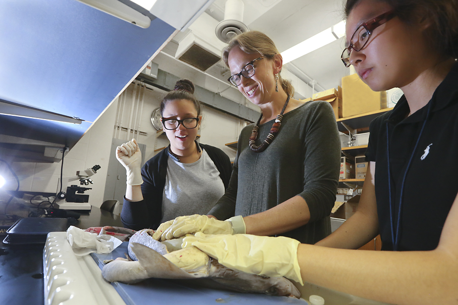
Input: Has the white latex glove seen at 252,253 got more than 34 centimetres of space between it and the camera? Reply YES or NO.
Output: YES
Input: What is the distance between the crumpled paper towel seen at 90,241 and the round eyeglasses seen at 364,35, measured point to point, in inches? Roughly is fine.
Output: Approximately 34 inches.
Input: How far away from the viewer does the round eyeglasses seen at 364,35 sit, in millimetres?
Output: The camera is 627 millimetres from the round eyeglasses seen at 364,35.
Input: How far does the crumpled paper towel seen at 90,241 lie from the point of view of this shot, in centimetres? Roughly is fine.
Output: Around 78 centimetres.
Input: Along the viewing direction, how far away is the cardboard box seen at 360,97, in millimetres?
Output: Estimated at 2530 millimetres.
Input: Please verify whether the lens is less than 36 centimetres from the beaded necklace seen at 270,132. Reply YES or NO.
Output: NO
